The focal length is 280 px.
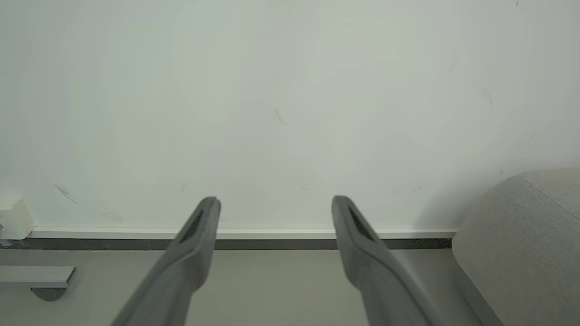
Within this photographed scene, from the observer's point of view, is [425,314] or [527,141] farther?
[527,141]

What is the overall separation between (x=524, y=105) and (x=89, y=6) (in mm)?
861

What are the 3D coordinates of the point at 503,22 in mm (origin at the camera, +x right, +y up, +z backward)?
(390, 257, -531)

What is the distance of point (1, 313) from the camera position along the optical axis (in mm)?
484

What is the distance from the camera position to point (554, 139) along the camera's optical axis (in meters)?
0.68

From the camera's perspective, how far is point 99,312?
0.52 metres

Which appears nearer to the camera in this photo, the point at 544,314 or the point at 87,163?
the point at 544,314

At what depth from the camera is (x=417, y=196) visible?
714 mm

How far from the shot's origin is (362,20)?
1.633 ft

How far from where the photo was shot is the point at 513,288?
0.49 meters

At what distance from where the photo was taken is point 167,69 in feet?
1.61

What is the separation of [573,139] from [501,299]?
0.46 m

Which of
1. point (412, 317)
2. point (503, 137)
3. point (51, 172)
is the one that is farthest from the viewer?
point (503, 137)

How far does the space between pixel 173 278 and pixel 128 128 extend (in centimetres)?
55.6

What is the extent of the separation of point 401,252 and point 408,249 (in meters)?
0.04

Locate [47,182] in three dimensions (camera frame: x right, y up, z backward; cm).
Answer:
(-54.0, -4.2, -56.1)

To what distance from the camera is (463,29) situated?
528mm

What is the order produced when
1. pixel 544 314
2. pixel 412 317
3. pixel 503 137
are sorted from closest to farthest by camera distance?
pixel 412 317
pixel 544 314
pixel 503 137

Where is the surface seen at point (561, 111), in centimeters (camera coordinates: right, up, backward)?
(60.4, 11.6, -63.9)

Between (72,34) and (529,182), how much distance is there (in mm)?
855

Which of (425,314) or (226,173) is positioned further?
(226,173)

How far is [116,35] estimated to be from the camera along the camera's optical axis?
17.85 inches

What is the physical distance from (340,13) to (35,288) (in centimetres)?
80.7
